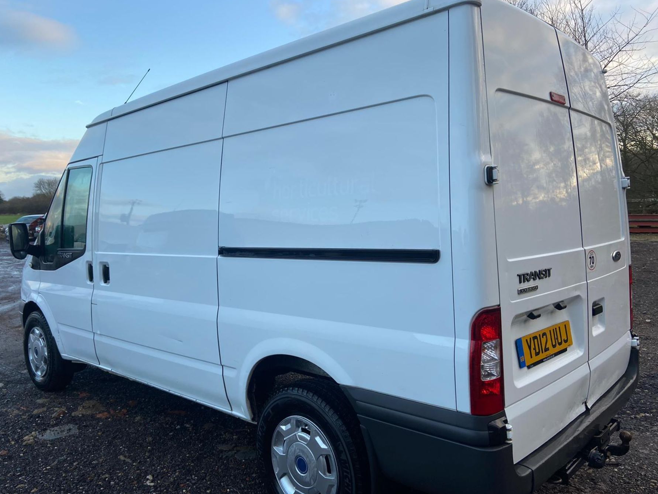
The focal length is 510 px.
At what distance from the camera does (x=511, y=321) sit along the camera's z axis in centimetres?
219

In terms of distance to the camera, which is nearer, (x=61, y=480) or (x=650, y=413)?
(x=61, y=480)

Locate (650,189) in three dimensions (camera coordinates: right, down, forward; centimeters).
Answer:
(1429, -255, 2299)

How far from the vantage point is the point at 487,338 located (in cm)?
209

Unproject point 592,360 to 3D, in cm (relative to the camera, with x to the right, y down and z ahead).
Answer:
(141, 61, 276)

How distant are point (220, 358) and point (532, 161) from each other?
208cm

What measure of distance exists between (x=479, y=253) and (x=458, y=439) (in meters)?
0.77

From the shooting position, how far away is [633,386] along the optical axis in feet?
10.3

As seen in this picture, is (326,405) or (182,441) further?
(182,441)

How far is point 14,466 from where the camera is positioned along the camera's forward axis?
139 inches

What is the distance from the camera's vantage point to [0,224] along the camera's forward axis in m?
39.3

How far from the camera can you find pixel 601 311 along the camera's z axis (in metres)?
2.89

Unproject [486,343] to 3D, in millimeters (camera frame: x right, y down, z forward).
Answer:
(642, 393, 2091)

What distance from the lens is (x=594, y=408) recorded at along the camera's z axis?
2.74 metres

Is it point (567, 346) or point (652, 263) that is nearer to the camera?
point (567, 346)

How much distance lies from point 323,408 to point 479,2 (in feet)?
6.51

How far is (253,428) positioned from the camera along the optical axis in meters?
4.07

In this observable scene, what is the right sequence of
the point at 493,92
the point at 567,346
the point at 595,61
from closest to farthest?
the point at 493,92 < the point at 567,346 < the point at 595,61

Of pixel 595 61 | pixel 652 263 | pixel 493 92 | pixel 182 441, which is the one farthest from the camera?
pixel 652 263

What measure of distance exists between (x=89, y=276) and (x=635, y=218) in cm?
2173

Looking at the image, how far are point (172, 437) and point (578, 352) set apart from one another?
2.94 meters

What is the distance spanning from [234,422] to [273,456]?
1.45 meters

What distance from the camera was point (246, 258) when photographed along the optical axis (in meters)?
2.97
